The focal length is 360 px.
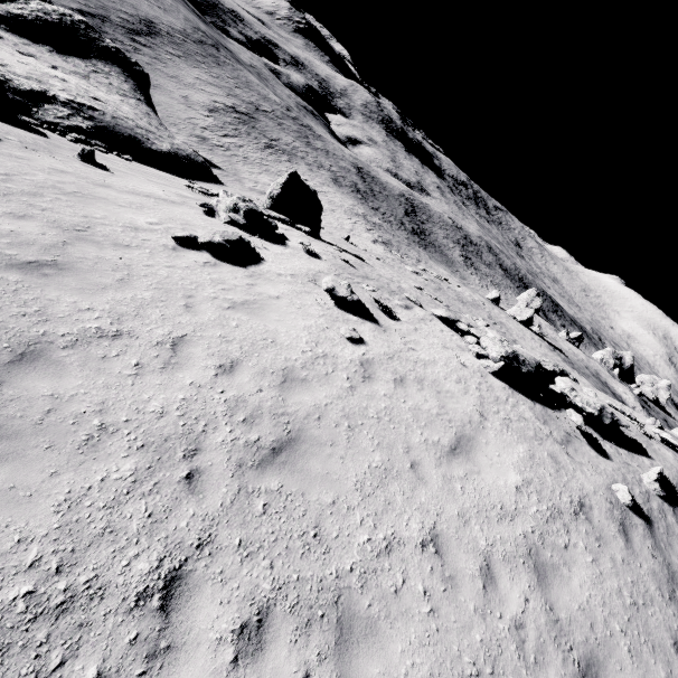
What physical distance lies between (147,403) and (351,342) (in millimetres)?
5056

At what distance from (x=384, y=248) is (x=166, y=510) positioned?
37.7 m

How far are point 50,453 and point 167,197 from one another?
1115 centimetres

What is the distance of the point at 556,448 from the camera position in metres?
9.32

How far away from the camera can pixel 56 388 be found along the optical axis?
17.0 ft

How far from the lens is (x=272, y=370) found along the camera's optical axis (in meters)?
7.34

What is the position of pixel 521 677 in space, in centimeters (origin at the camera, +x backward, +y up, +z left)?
(-526, -492, -266)

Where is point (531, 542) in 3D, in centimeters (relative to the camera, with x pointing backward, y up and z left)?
(-700, -393, -374)

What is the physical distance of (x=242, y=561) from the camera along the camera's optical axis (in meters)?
4.62

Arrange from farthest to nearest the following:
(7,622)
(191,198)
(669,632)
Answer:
(191,198) > (669,632) > (7,622)

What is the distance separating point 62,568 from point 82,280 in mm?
5396

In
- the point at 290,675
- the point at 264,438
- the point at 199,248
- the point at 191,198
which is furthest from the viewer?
the point at 191,198

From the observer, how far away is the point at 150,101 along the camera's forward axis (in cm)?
3212

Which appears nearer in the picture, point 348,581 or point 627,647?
point 348,581

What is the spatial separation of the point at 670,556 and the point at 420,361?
23.3 feet

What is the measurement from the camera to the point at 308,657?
4.20 meters

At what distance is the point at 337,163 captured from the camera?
7066 cm

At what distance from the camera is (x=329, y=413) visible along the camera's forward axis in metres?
7.11

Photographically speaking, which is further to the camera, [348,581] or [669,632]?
[669,632]

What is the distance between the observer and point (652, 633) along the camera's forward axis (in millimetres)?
6635

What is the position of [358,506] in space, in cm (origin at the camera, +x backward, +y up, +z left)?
(-597, -278, -33)

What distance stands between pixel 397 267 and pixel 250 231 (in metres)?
18.7

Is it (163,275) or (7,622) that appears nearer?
(7,622)
